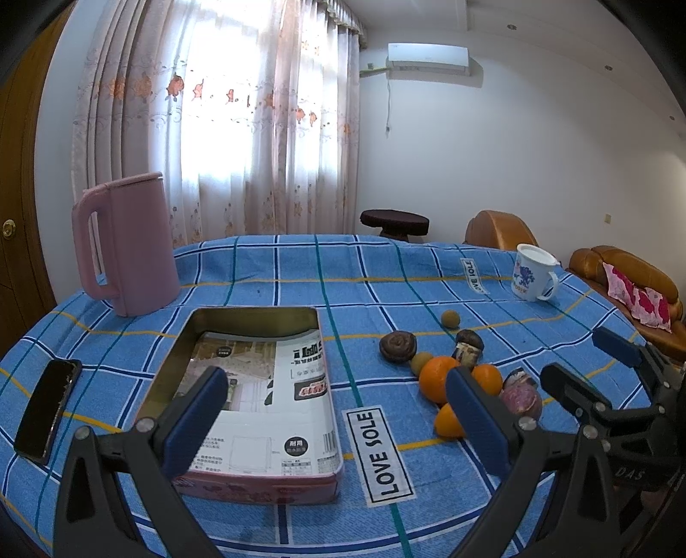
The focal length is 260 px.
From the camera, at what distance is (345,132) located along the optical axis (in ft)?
6.665

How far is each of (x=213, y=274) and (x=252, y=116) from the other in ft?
3.894

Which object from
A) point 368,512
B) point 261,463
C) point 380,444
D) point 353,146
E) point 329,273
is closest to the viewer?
point 368,512

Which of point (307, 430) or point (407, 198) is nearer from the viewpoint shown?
point (307, 430)

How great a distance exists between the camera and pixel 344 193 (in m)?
2.293

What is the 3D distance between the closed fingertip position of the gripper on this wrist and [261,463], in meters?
0.114

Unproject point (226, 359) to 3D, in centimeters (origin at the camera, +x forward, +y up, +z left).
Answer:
(26.6, -7.3, 12.1)

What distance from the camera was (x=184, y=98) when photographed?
72.2 cm

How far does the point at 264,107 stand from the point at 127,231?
125.0cm

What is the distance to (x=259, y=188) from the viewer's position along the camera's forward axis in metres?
1.339

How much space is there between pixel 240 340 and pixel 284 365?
0.226ft

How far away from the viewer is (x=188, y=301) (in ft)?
1.237

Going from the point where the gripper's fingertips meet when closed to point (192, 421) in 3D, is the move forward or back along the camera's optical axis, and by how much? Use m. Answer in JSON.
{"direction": "back", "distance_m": 0.059}

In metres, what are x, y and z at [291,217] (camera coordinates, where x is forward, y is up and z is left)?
(1.707, 0.512, 0.297)

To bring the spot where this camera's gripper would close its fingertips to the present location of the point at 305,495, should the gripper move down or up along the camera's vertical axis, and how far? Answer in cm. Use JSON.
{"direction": "down", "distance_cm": 9.3}

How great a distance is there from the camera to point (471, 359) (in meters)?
0.247

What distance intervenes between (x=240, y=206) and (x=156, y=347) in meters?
1.176

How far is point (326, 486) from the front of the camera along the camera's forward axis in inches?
4.90

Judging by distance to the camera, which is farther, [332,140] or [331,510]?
[332,140]

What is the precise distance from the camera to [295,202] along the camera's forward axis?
1711 millimetres

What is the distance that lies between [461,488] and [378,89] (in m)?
2.929

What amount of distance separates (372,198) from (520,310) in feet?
7.778

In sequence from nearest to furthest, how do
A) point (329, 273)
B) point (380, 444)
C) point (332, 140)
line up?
point (380, 444), point (329, 273), point (332, 140)

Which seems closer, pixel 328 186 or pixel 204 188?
pixel 204 188

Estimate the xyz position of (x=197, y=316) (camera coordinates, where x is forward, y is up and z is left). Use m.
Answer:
(0.275, -0.027, 0.161)

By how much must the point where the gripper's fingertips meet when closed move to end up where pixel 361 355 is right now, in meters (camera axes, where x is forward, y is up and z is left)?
(0.159, -0.035, -0.030)

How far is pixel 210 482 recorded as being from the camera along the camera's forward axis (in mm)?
115
